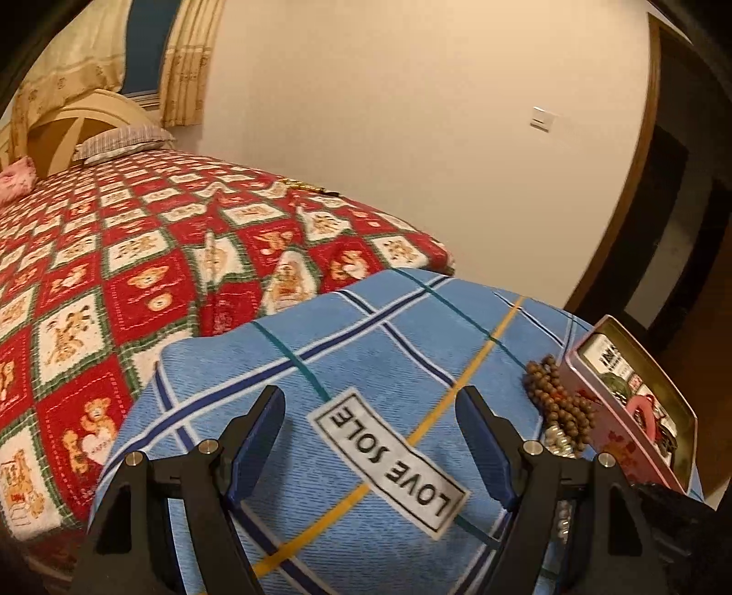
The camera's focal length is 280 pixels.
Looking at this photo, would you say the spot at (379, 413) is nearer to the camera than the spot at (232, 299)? yep
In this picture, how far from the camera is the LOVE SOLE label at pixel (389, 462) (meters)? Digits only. 0.136
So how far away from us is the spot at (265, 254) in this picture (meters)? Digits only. 0.271
